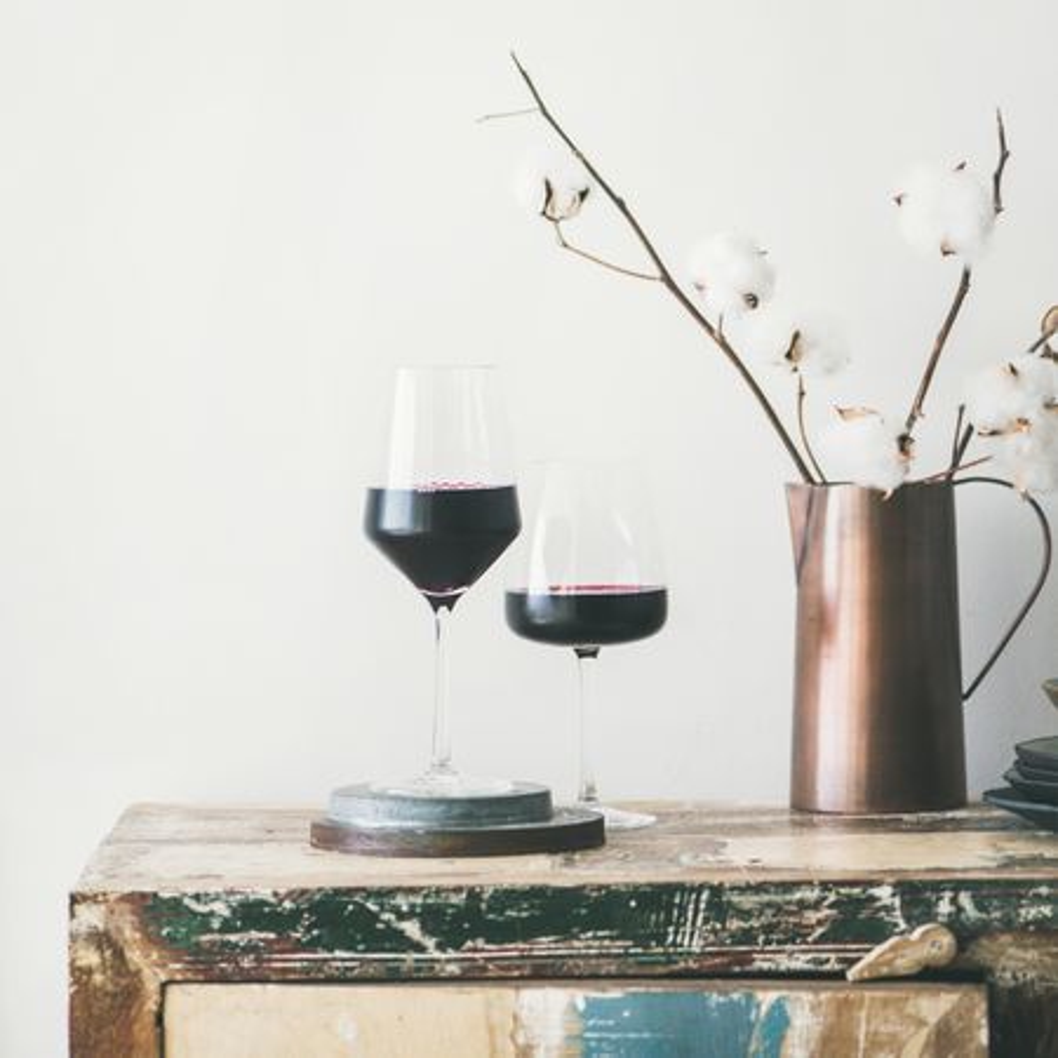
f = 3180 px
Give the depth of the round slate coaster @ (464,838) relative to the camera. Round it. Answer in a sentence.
Its depth is about 171 cm.
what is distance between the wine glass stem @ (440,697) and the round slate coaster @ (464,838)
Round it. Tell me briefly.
approx 12 cm
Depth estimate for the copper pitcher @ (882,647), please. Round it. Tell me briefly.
Roughly 185 cm from the viewpoint.
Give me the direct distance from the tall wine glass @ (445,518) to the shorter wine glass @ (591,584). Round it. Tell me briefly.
About 11 cm, straight-line.
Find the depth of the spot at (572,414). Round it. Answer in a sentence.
That's 202 cm.
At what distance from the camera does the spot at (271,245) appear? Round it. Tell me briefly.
Somewhere near 200 cm.
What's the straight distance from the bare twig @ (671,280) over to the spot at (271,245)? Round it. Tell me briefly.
Close to 27 cm.
